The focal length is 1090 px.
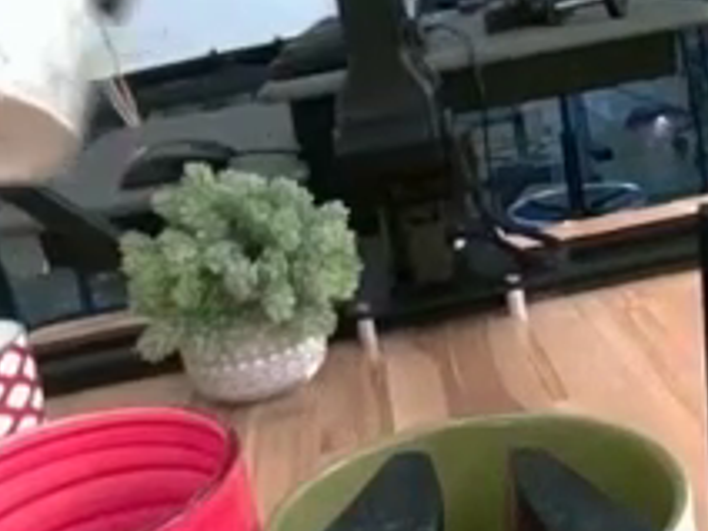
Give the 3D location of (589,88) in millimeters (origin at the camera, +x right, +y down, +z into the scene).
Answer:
(234, -174, 1075)

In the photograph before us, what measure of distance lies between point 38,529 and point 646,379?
405 mm

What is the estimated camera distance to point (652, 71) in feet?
3.504

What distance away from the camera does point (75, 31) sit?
0.333 m

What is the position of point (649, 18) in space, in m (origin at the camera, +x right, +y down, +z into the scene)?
(0.297, -0.247, 1.088)

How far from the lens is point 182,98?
10.786ft

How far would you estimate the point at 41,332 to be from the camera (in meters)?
0.901

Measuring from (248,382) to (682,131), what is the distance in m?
3.052

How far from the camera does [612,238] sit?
83.0 cm

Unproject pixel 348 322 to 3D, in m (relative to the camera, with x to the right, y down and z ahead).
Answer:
(-0.003, 0.041, 0.772)

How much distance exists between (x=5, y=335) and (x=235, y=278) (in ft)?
0.436

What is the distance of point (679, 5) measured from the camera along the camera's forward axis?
3.651 feet

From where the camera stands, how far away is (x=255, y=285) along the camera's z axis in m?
0.631

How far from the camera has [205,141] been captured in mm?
1248

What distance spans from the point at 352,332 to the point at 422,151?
14.1cm

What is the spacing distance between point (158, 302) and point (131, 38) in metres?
2.717

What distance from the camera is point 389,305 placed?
77.6 cm
